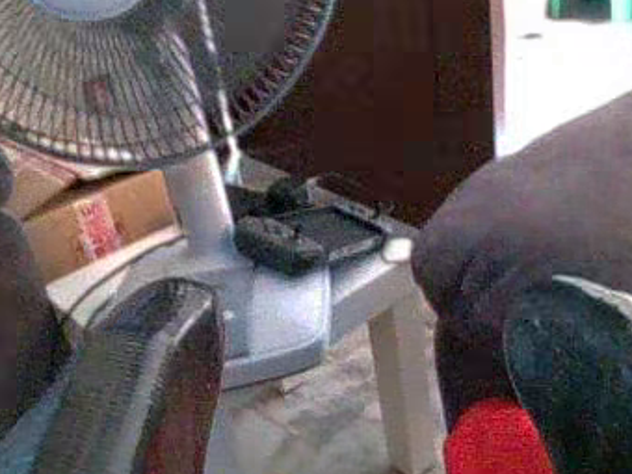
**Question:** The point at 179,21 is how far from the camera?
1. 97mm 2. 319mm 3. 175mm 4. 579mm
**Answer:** 4

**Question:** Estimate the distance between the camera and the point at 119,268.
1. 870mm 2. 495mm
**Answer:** 1

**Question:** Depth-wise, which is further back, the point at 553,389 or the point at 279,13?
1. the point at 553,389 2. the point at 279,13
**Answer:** 2

